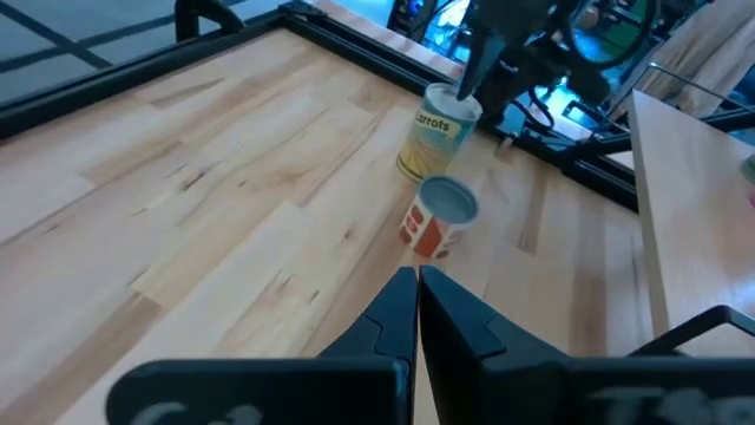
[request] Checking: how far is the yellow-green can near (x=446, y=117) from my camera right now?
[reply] 39.9 cm
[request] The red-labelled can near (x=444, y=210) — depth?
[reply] 36.0 cm
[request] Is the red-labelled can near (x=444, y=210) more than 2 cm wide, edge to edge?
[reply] yes
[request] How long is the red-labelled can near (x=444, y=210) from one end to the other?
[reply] 8.3 cm
